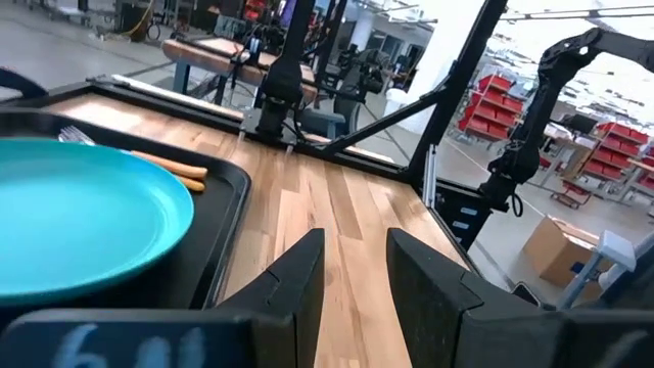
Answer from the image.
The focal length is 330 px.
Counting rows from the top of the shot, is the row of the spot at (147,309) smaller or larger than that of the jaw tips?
The row number is larger for the spot at (147,309).
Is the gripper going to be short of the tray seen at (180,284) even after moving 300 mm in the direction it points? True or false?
false
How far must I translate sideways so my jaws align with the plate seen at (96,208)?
From here, 268 mm to the left.
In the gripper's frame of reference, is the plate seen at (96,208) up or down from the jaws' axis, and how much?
The TCP, moving up or down in the end effector's frame to center on the plate seen at (96,208), needs to go 90 mm down.
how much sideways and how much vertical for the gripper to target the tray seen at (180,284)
Jog 152 mm to the left and 139 mm down.
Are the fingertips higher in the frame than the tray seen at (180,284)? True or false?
True.
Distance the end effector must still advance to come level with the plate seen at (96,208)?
About 235 mm.
